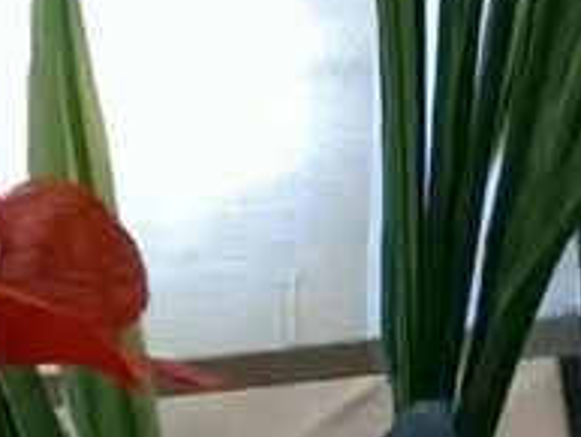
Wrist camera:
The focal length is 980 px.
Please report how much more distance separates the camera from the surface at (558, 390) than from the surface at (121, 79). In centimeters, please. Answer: Relative to the surface at (121, 79), the surface at (558, 390) is further back by 5.7 centimetres.
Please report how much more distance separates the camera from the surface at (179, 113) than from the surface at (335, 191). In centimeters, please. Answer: Relative to the surface at (335, 191), the surface at (179, 113) is further back by 3.9 centimetres.
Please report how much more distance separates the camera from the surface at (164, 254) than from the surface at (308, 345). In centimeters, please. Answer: Relative to the surface at (308, 345), the surface at (164, 254) is further back by 3.1 centimetres.
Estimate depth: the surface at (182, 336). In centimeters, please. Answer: From the lens, the surface at (182, 336) is about 20.7 centimetres away.
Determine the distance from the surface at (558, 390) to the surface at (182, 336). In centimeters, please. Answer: Measured point to point, the surface at (558, 390) and the surface at (182, 336) are 18.4 centimetres apart.
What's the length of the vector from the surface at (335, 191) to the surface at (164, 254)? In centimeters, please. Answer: The estimated distance from the surface at (164, 254) to the surface at (335, 191) is 4.1 centimetres.
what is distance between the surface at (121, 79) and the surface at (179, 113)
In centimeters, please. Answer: As the crow flies, the surface at (121, 79) to the surface at (179, 113) is 2.8 centimetres.
